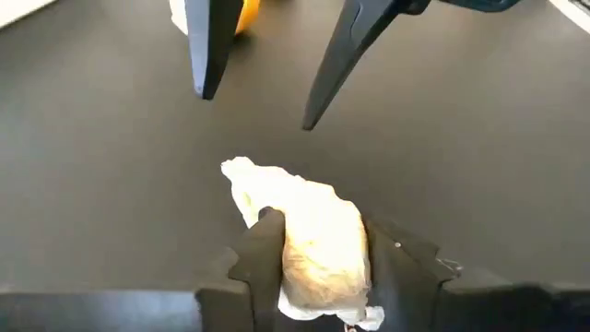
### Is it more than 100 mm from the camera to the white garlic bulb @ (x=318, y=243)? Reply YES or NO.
NO

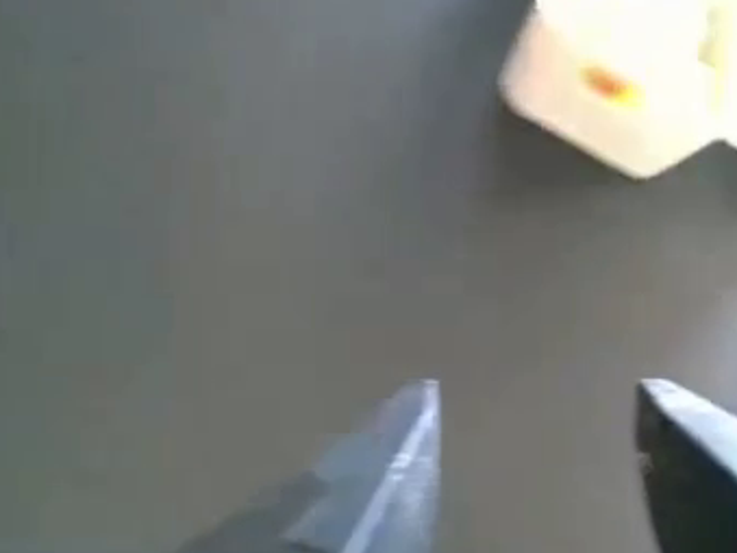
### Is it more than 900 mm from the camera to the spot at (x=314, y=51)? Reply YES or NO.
NO

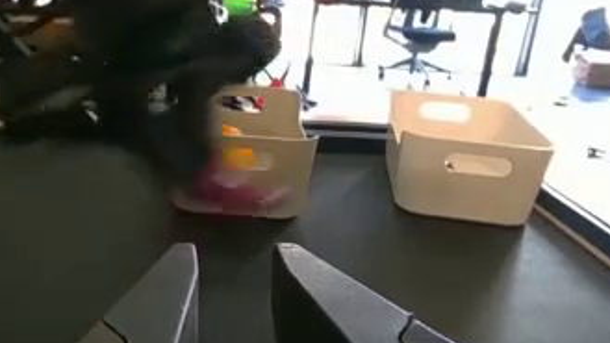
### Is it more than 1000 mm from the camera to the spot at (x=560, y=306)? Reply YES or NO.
NO

